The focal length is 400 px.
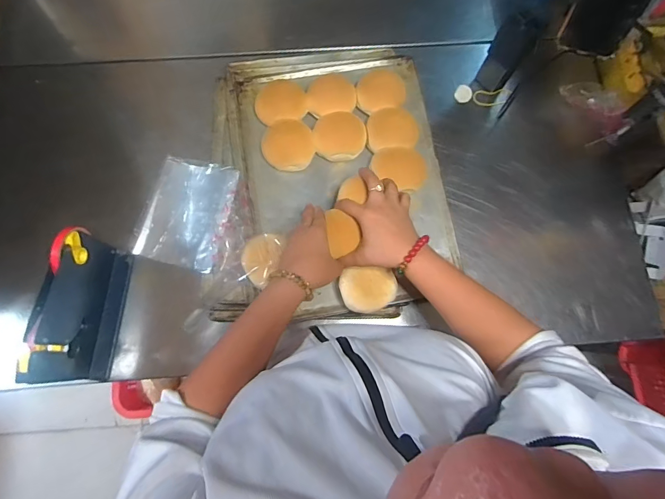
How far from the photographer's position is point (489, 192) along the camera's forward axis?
74.5 centimetres

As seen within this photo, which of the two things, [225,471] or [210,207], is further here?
[210,207]

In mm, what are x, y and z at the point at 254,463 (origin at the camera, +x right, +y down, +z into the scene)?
(-52, 143, 267)

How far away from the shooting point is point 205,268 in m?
0.674

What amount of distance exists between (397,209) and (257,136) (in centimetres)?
30.2

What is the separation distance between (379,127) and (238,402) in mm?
529

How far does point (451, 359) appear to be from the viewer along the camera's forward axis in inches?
13.91

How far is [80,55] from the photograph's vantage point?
3.749 feet

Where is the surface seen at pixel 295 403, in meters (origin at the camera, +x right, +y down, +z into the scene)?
(-0.029, 0.120, 0.313)

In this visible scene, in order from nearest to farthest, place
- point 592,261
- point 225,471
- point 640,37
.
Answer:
point 225,471, point 640,37, point 592,261

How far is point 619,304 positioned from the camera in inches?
27.59

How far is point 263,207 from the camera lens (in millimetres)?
687

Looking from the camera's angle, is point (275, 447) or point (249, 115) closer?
point (275, 447)

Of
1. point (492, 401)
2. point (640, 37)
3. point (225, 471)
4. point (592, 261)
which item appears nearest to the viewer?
point (225, 471)

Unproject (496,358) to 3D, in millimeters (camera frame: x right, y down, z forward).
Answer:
(195, 130, 477)

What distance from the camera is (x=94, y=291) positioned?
0.637 meters

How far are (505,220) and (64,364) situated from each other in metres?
0.755

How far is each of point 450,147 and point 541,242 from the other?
24.4 cm

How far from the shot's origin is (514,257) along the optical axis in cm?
70.7

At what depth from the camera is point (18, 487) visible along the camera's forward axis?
140.8 centimetres

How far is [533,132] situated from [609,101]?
0.138 meters

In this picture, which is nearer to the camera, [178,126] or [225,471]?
[225,471]

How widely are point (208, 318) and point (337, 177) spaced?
0.326 meters
